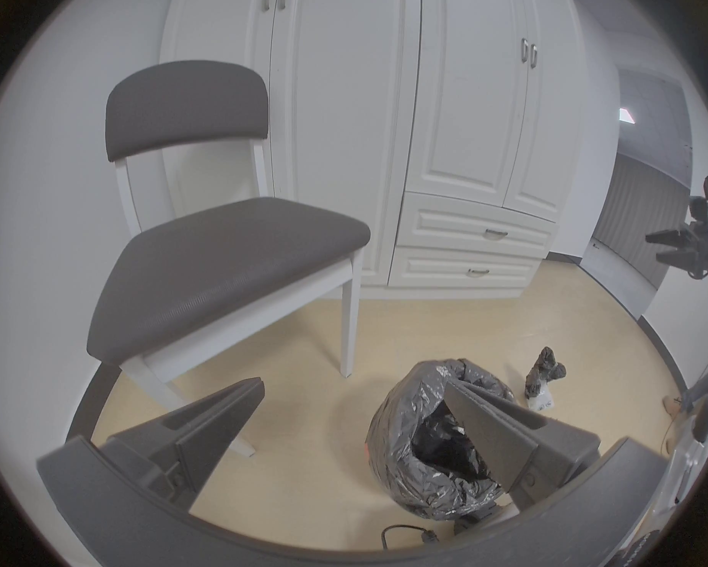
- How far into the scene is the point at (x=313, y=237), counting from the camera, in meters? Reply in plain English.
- 0.25 metres from the camera.
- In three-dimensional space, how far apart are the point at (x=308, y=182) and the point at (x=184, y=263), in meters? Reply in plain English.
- Somewhere around 0.46 metres.
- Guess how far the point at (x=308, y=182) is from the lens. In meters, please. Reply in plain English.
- Estimated at 0.54 metres.
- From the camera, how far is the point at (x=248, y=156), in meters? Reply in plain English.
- That's 0.47 metres.
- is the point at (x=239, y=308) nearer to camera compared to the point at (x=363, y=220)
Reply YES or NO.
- YES
